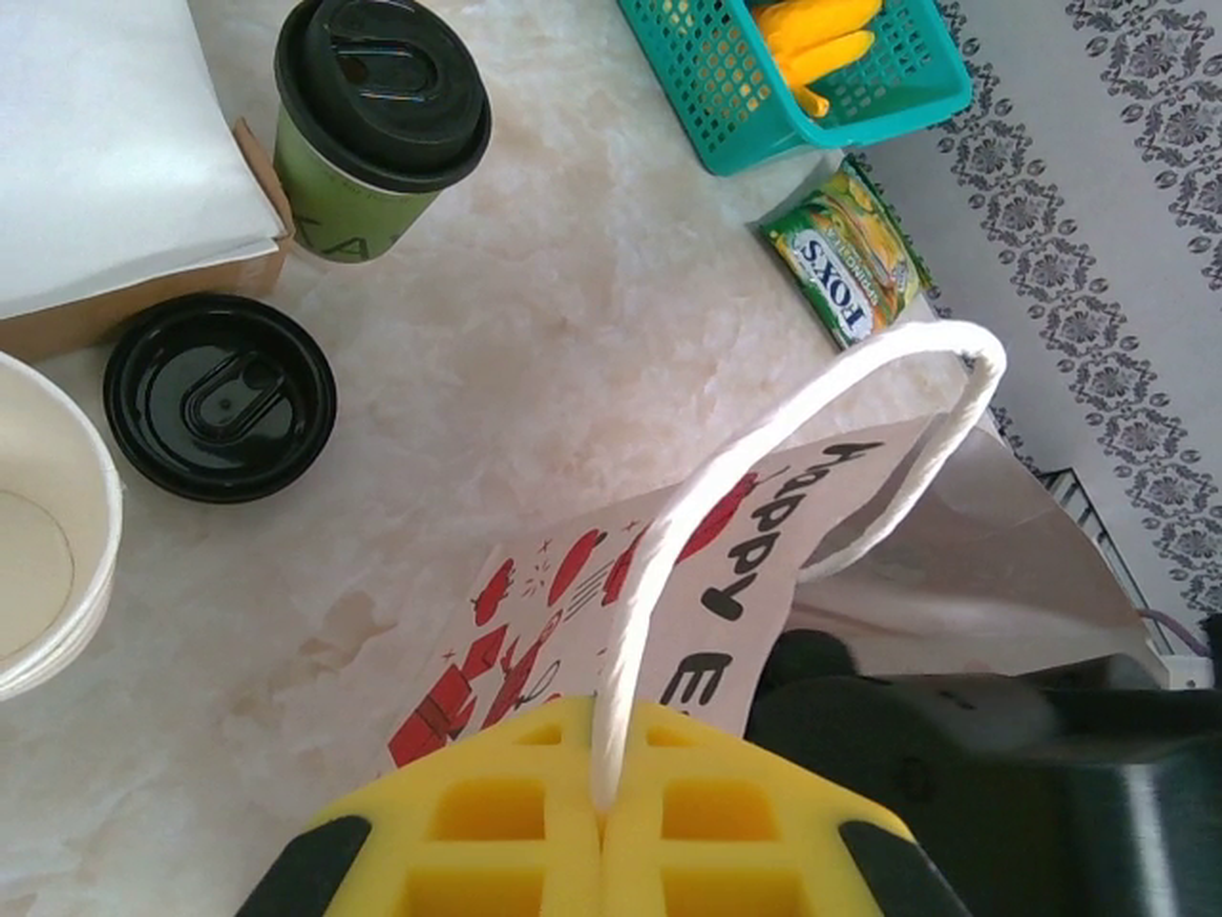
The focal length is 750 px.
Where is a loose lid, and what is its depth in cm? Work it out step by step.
Location: (220, 394)
Edge pixels: (220, 295), (220, 503)
Span in the image = 503 - 295 = 208 px
Actual span ≈ 9.0 cm
Depth = focal length × actual span / span in the image = 750 × 9.0 / 208 = 32.5 cm
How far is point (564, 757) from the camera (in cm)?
7.6
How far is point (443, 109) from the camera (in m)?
0.31
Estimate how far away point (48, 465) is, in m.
0.22
